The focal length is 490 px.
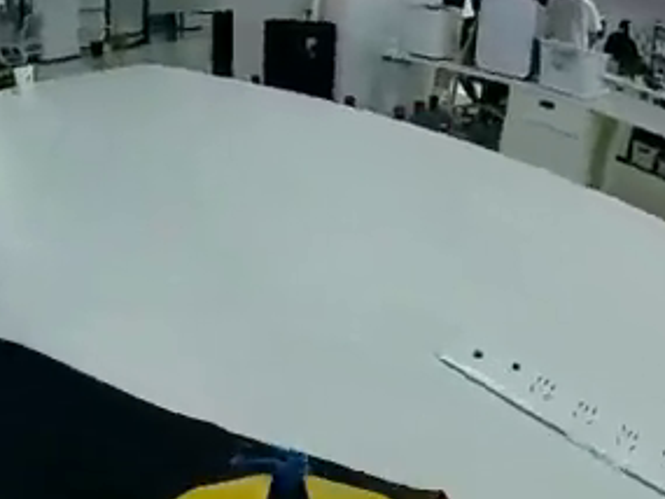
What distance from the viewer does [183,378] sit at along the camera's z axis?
13.30 inches

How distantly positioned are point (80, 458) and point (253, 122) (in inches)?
31.44

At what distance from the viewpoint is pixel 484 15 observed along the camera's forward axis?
2.06 meters

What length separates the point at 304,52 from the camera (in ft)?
8.09

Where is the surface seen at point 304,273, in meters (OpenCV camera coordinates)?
(-0.027, 0.024, 0.478)

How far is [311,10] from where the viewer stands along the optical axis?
2.49 metres

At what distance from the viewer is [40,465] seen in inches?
9.50

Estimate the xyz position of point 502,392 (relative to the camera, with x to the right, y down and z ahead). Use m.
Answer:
(0.133, 0.110, 0.354)

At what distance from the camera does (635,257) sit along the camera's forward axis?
1.903 feet

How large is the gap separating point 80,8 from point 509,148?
17.957 ft

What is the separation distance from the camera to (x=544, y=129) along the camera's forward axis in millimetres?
2016

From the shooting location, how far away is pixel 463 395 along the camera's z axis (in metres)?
0.35

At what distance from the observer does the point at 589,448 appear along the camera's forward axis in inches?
12.00

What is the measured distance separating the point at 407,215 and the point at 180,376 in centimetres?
36.9

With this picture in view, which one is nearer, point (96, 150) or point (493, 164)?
point (96, 150)

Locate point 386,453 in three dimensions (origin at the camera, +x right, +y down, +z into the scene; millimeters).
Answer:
(37, 132, 299)

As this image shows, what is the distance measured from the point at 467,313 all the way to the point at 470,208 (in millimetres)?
255

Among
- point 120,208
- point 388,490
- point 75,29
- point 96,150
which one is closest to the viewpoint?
point 388,490

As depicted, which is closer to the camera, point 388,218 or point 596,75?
point 388,218

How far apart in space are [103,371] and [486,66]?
7.425ft

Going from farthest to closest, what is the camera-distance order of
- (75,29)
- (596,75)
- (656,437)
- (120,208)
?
(75,29), (596,75), (120,208), (656,437)

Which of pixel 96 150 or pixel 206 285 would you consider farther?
pixel 96 150

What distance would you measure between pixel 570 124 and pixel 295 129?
154.0 centimetres
